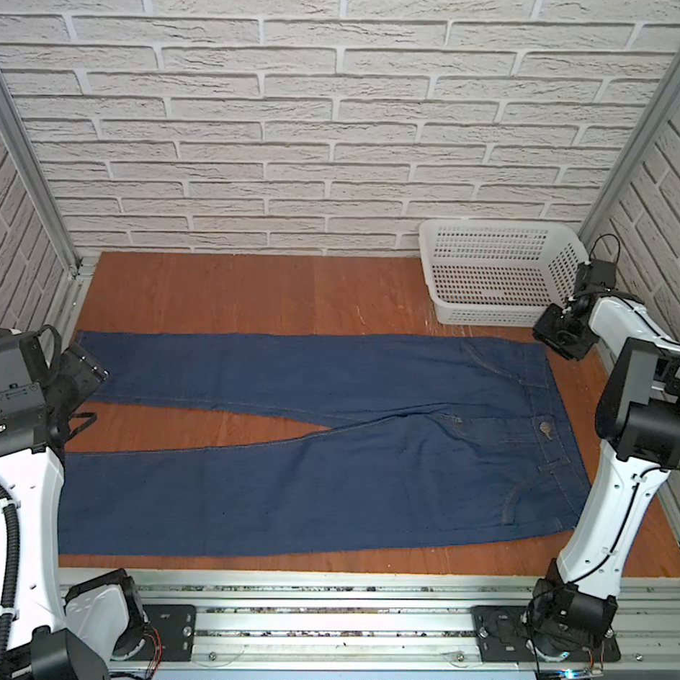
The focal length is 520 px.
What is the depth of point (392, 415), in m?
0.972
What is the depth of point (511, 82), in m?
0.957
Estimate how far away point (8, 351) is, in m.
0.568
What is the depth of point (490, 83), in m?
0.956
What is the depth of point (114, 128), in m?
1.019
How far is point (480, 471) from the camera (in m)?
0.914
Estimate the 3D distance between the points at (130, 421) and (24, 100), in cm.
63.0
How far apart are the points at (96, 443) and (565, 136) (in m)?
1.079
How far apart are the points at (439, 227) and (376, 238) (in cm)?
14.7
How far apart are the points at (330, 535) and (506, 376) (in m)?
0.472
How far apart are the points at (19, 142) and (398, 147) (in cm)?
74.2
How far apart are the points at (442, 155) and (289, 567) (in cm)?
83.0
